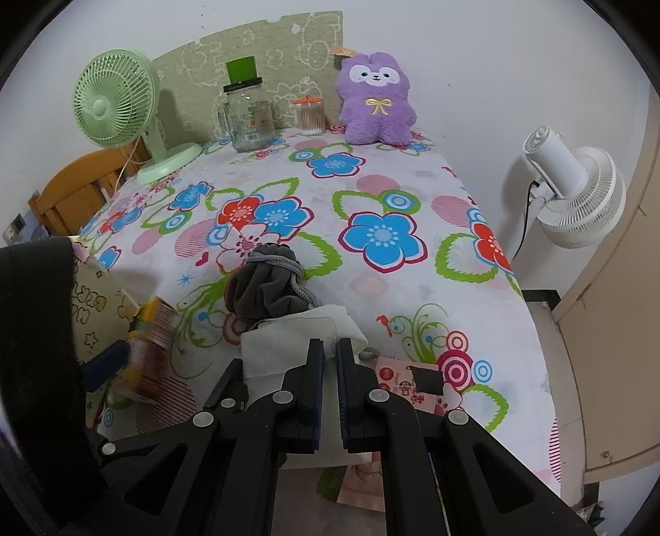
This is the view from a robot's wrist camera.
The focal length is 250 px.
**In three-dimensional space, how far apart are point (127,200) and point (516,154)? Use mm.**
About 940 millimetres.

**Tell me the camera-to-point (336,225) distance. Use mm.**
The camera is 247 millimetres from point (336,225).

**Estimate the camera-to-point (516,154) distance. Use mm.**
Roughly 478 millimetres from the viewpoint.

